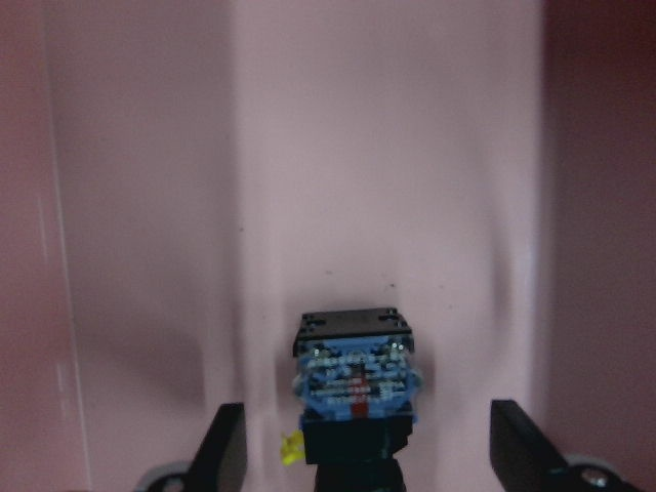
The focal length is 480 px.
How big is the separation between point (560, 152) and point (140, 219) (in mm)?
138

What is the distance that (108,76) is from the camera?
0.147 m

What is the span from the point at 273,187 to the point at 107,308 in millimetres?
67

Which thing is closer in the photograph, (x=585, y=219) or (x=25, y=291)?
(x=25, y=291)

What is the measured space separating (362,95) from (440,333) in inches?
3.29

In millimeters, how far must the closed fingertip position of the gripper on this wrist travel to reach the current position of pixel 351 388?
31

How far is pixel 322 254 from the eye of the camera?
0.521 feet

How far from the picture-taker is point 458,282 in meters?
0.161

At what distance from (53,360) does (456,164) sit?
0.474ft

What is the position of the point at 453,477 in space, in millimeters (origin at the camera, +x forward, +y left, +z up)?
(171, -45, -82)

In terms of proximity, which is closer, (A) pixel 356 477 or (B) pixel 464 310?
(A) pixel 356 477

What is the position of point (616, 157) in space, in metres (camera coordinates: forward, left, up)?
(0.157, -0.095, 0.030)

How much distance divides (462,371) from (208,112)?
0.122 m

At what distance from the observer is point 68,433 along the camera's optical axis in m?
0.158

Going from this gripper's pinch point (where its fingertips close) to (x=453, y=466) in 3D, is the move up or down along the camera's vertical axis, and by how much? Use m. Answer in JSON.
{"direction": "down", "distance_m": 0.021}

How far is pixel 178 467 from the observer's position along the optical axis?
164 millimetres

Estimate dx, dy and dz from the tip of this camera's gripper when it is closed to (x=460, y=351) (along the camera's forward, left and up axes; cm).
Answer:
(0.4, -3.3, 2.2)

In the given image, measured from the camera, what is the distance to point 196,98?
0.150 metres

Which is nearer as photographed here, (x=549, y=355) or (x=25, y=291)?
(x=25, y=291)

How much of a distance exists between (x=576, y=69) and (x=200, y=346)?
0.502ft

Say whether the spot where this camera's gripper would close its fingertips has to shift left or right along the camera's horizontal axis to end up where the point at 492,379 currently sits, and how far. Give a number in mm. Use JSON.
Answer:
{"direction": "right", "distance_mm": 45}

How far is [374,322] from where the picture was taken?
146mm

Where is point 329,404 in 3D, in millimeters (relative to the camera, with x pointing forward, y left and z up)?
(136, 0, -45)

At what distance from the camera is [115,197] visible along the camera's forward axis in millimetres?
151

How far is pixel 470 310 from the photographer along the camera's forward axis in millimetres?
163
